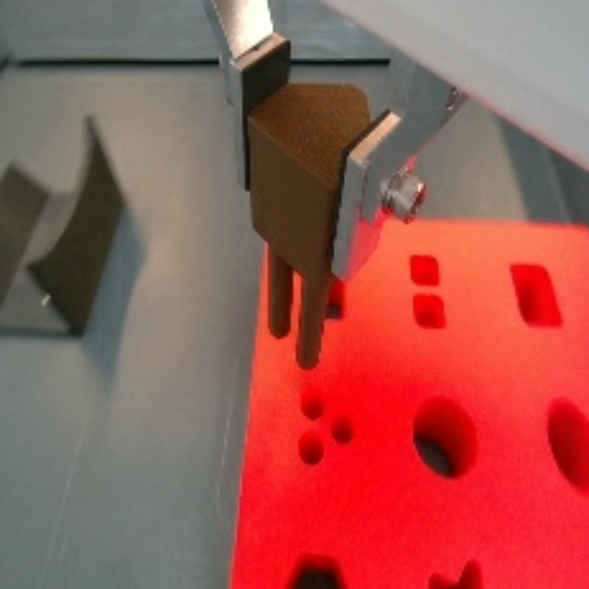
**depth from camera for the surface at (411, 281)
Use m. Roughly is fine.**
0.27 meters

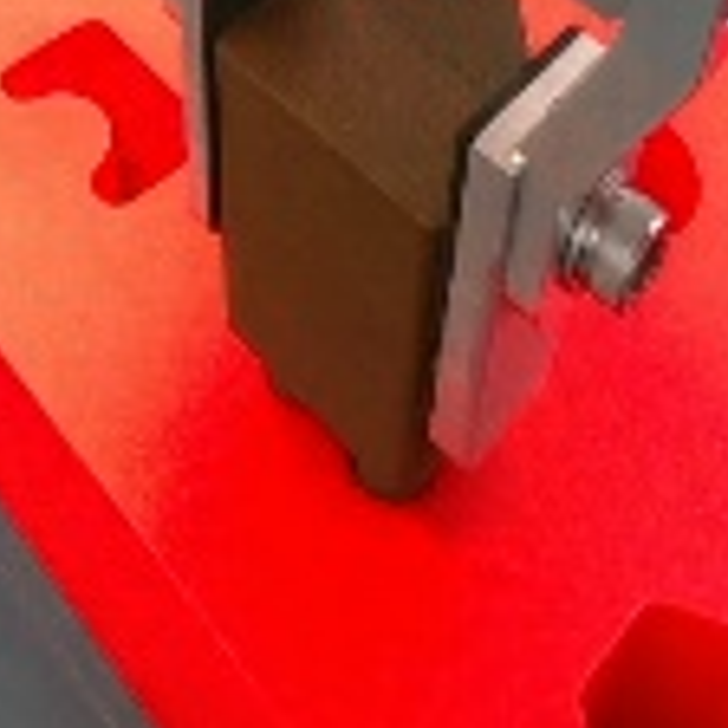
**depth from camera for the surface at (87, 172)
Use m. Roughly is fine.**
0.19 meters

